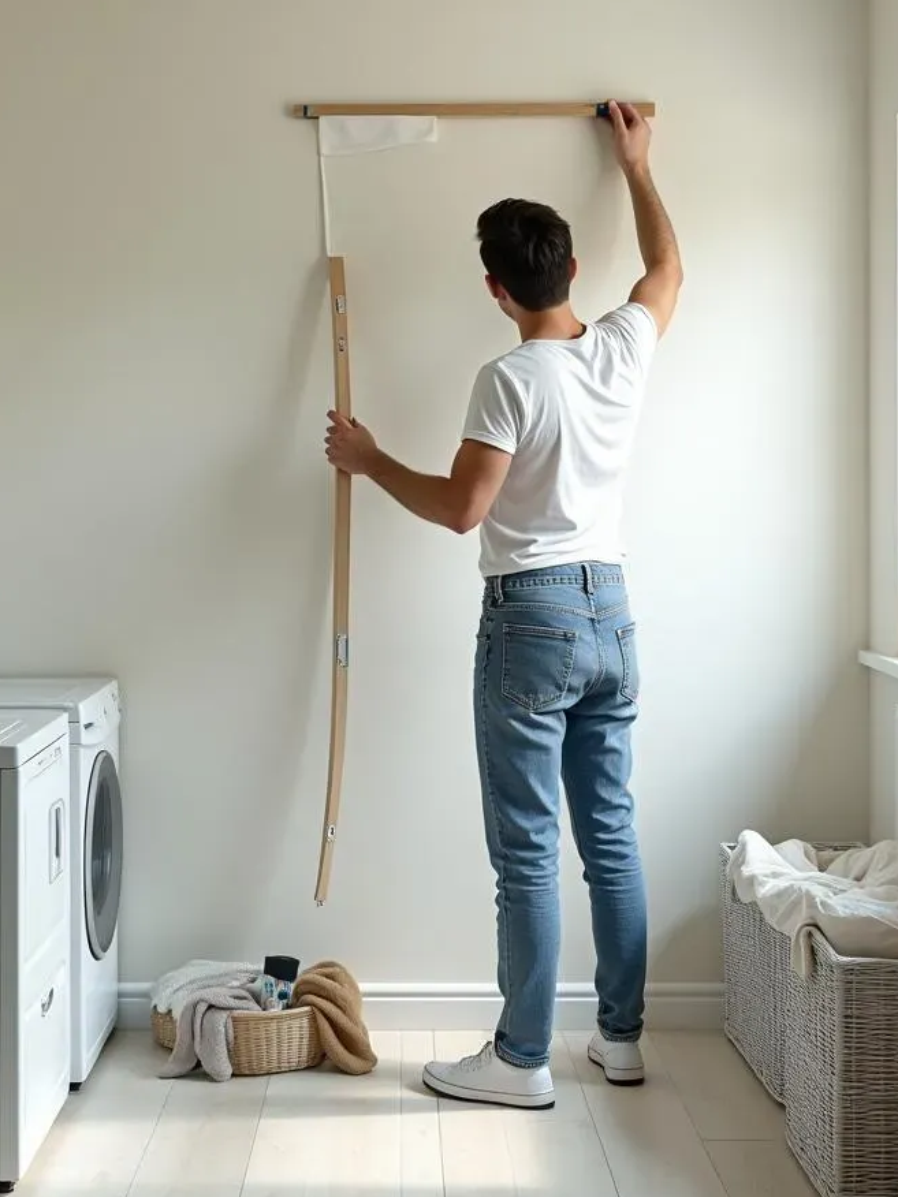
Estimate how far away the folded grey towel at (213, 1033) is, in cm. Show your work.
Edge pixels: (218, 985), (180, 1076)
Real span ≈ 19.4 cm
Apparent span = √((218 − 180)² + (1076 − 985)²) = 99 px
Focal length ≈ 1420 px
Distance from the camera = focal length × real span ÷ apparent span = 1420 × 19.4 ÷ 99 = 278.3 cm
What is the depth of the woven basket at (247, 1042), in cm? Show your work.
Edge pixels: (154, 1043), (320, 1042)
Real span ≈ 32.4 cm
Apparent span = √((320 − 154)² + (1043 − 1042)²) = 166 px
Distance from the camera = focal length × real span ÷ apparent span = 1420 × 32.4 ÷ 166 = 277.2 cm
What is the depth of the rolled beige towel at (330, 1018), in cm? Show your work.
Edge pixels: (309, 966), (370, 1072)
Real span ≈ 24.2 cm
Apparent span = √((370 − 309)² + (1072 − 966)²) = 122 px
Distance from the camera = focal length × real span ÷ apparent span = 1420 × 24.2 ÷ 122 = 281.7 cm
